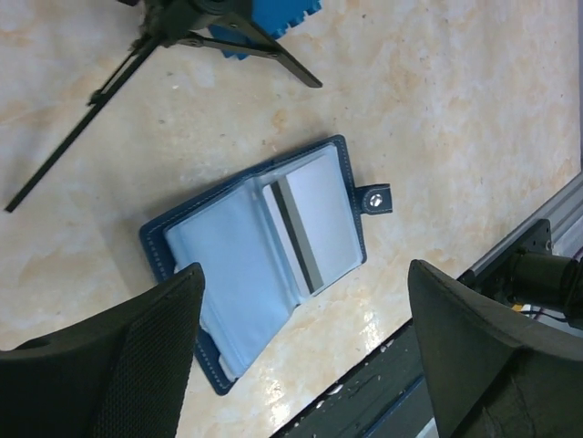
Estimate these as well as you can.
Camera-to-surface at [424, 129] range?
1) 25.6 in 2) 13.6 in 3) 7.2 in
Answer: 2) 13.6 in
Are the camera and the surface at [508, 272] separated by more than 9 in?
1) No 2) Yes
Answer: 2) Yes
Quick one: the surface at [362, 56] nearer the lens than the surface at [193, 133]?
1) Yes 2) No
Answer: 2) No
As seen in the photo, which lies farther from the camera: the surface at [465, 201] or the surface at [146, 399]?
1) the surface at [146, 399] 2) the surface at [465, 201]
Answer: 2) the surface at [465, 201]
